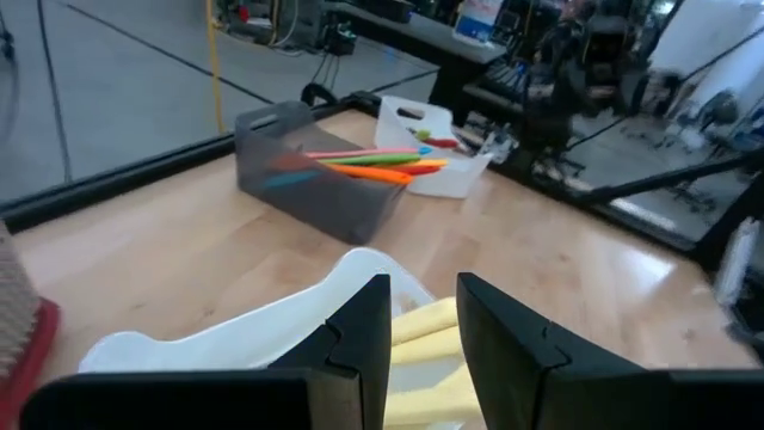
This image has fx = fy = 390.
Query: Is the white bin at x=227, y=338 located on the left relative to the gripper in this image?
(A) No
(B) Yes
Result: (B)
Query: If I'm looking through this camera, how far away is the white bin at x=227, y=338?
(A) 23.9cm
(B) 12.2cm
(C) 47.0cm
(D) 6.2cm
Result: (A)
Query: up/down in my cam frame to face the white bin at x=227, y=338
(A) down
(B) up
Result: (A)
